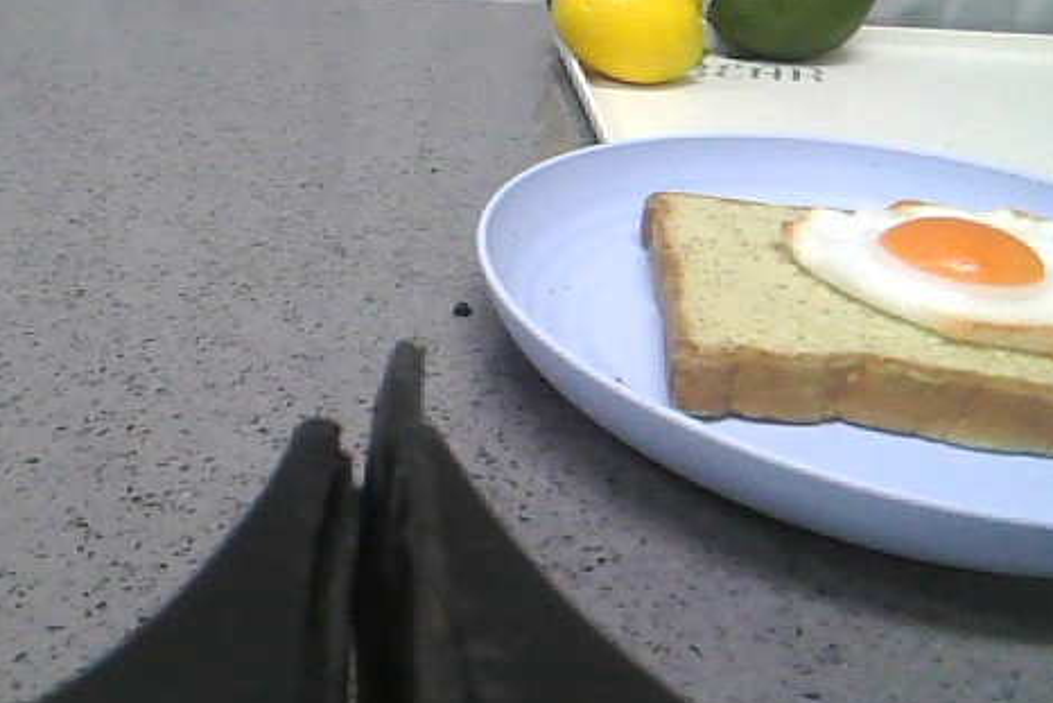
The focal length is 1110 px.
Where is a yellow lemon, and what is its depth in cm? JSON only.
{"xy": [631, 23], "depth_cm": 54.3}
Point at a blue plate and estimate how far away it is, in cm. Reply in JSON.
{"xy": [561, 249], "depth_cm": 35.5}
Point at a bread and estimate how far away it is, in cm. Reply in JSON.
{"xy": [767, 344], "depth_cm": 27.6}
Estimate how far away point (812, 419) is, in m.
0.281
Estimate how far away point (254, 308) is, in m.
0.336
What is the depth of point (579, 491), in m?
0.258
